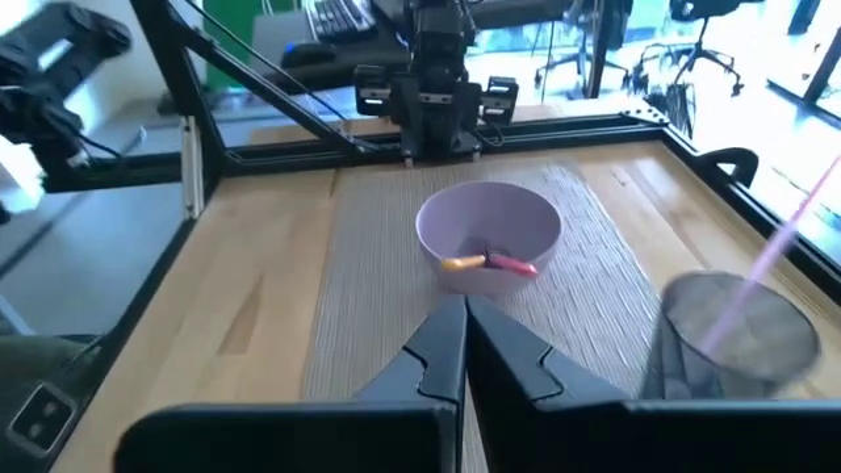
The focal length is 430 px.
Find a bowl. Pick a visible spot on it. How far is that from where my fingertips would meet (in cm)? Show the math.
Where the fingertips would meet: at (466, 310), depth ≈ 10.9 cm
Bowl: at (486, 216), depth ≈ 49.0 cm
Ahead = object depth - fingertip depth = 49.0 - 10.9 = 38.1 cm
Right of the fingertips ≈ 6.0 cm
Down from the fingertips ≈ -4.4 cm
Total distance = √(ahead² + right² + down²) = √(38.1² + 6.0² + (-4.4)²) = 38.8 cm
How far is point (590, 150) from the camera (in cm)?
67.0
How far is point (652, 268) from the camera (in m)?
0.468
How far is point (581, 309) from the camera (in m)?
0.431
